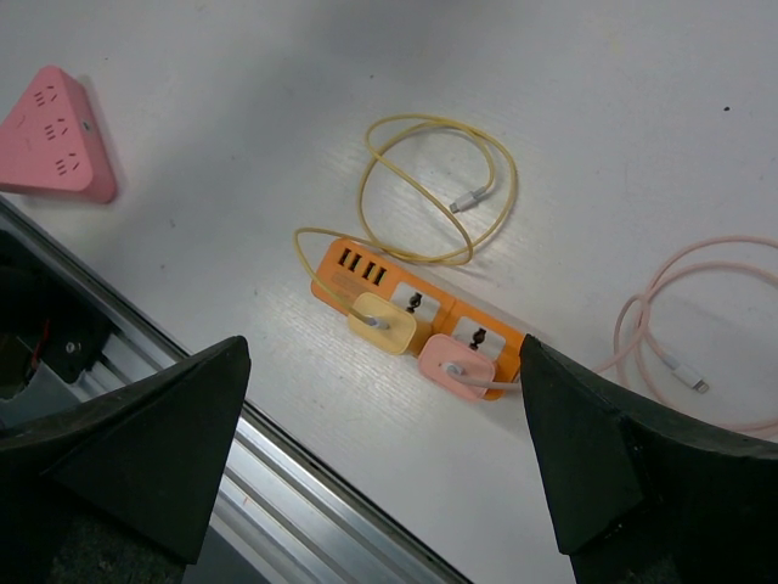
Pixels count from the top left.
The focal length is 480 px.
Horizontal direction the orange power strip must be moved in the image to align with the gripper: right.
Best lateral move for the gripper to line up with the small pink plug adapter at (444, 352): right.
